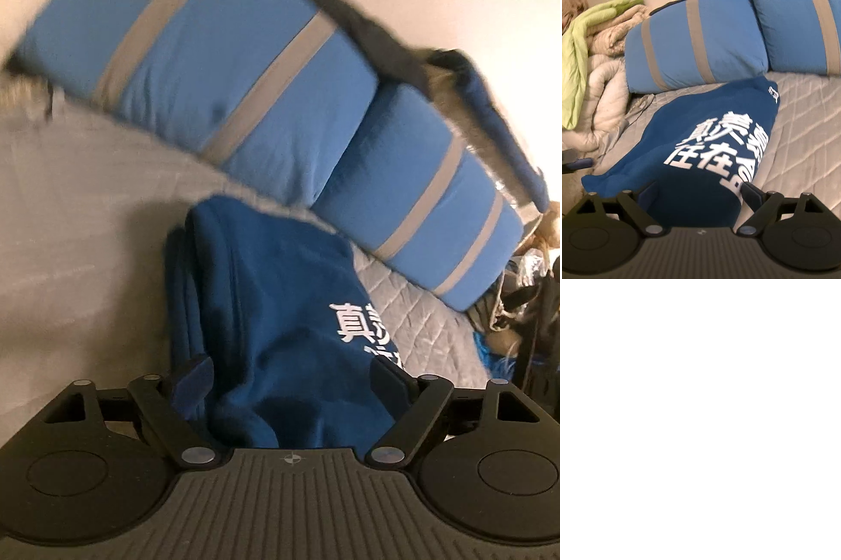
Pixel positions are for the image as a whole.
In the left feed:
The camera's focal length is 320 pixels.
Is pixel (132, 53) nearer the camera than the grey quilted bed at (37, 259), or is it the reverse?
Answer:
The grey quilted bed at (37, 259)
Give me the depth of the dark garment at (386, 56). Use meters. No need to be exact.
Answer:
0.46 meters
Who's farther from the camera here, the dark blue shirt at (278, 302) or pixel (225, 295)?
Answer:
The dark blue shirt at (278, 302)
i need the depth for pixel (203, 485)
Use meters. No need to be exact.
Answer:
0.05 meters
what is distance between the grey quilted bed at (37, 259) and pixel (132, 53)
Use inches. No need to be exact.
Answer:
12 inches
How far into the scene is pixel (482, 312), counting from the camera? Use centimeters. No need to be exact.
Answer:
77 centimeters
